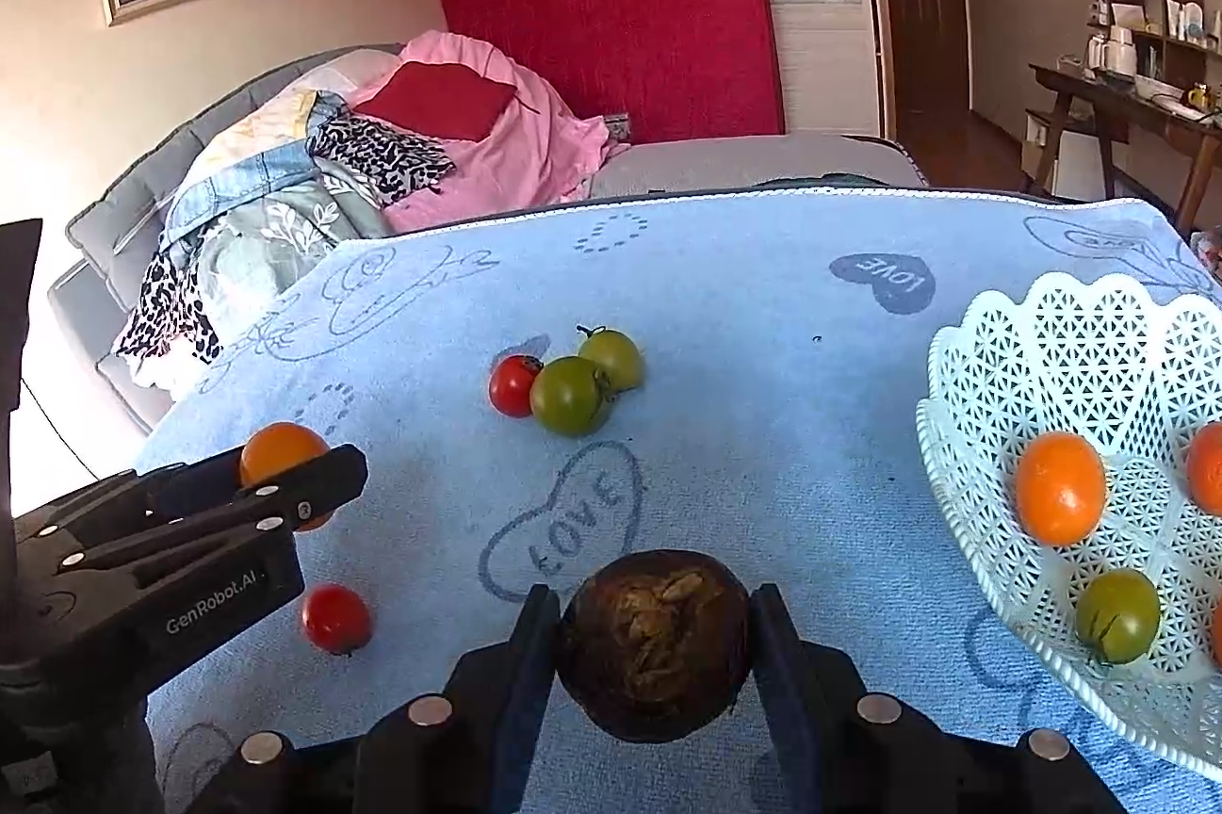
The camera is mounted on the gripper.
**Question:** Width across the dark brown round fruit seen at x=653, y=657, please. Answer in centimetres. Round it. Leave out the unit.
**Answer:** 4

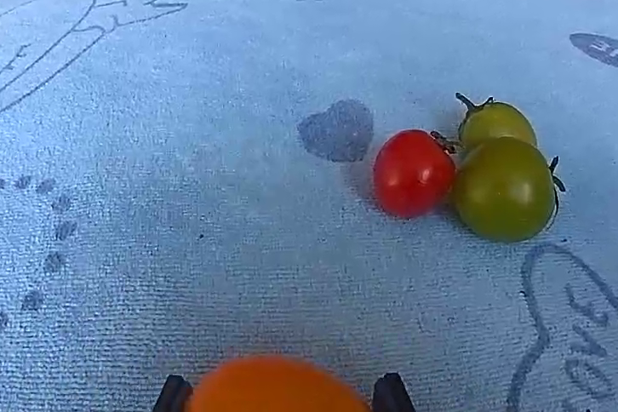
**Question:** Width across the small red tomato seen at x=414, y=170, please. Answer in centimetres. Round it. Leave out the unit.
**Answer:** 3

